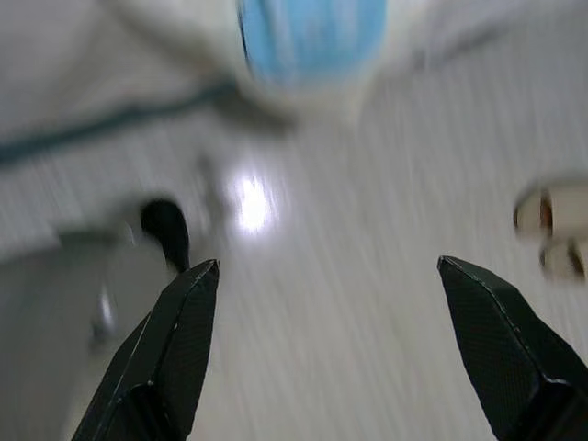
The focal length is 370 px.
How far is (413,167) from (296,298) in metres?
0.32

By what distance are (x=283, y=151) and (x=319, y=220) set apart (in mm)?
134

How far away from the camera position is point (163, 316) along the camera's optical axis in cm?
8.1

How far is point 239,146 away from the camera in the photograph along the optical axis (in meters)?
0.62

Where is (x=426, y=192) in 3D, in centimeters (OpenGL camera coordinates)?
(24.3, 4.1, -68.3)

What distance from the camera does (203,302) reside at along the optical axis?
99mm

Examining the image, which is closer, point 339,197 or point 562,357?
point 562,357

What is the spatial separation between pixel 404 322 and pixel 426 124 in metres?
0.37

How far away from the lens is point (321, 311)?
2.217 ft

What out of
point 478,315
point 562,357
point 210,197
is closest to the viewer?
point 562,357

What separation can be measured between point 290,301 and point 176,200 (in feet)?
0.86

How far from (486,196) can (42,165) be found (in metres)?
0.76

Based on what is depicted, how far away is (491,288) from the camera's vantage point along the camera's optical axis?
8.9cm

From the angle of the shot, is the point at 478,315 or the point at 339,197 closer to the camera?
the point at 478,315

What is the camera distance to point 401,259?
0.69 m

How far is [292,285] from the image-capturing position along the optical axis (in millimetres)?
660

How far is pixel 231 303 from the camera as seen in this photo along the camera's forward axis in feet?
2.12

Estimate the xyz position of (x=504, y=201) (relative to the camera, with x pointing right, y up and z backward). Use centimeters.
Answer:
(40.1, 2.5, -70.7)

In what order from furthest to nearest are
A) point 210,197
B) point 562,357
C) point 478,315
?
point 210,197, point 478,315, point 562,357

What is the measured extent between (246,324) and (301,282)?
0.400 feet

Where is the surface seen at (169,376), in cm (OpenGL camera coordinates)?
(-2.5, -3.2, -7.3)

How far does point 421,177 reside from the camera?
2.225 ft
